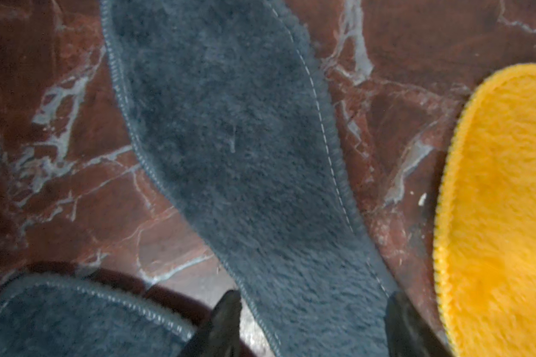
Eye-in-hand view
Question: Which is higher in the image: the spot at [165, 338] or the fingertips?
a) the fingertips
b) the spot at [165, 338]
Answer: a

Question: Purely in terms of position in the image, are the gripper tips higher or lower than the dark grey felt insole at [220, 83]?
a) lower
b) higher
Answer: a

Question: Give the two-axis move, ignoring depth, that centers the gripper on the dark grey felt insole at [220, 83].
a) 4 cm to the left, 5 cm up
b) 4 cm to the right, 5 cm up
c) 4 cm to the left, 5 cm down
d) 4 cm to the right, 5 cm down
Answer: a

